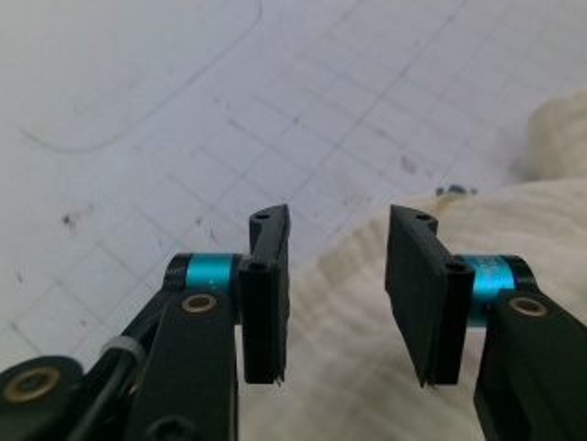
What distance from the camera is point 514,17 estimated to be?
231 millimetres

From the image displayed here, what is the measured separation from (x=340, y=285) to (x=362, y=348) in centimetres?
2.4

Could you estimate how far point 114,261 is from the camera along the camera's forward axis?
154 mm

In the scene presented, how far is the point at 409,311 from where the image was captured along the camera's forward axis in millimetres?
87

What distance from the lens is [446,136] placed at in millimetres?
188

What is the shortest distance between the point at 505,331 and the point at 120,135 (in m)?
0.17

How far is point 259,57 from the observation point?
8.17 inches

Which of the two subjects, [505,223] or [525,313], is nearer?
[525,313]

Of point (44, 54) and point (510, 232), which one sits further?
point (44, 54)

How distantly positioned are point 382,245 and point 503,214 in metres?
0.05

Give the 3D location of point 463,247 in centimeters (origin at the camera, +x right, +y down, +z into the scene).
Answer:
(5.7, 0.9, 13.2)

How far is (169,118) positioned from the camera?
187mm

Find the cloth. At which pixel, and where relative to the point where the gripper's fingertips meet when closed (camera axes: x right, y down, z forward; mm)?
(573, 228), offset (88, -5, 26)

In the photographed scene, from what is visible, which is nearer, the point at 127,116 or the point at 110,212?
the point at 110,212

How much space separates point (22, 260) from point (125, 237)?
1.51 inches

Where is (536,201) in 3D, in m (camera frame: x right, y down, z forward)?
(0.091, -0.007, 0.147)

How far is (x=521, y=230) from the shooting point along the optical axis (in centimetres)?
13.8

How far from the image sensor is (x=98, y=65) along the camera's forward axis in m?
0.20
